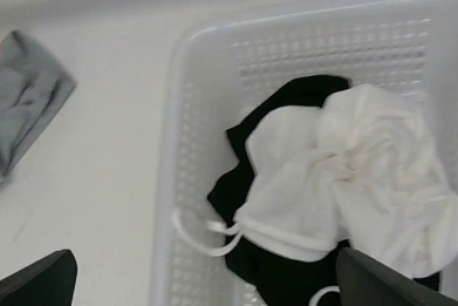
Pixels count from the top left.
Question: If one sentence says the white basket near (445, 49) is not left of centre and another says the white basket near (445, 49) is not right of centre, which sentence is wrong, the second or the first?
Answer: the second

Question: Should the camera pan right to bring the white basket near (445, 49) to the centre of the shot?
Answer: yes

